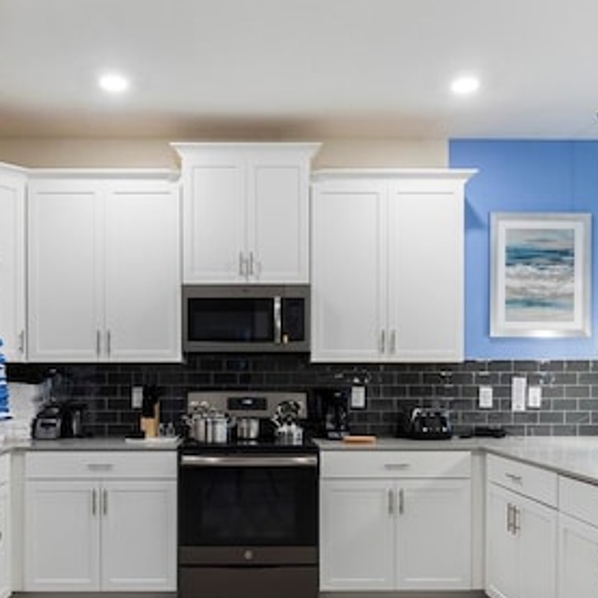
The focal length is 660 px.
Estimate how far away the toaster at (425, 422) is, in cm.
395.9
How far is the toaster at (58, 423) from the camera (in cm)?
399.7
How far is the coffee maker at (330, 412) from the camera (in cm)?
411.7
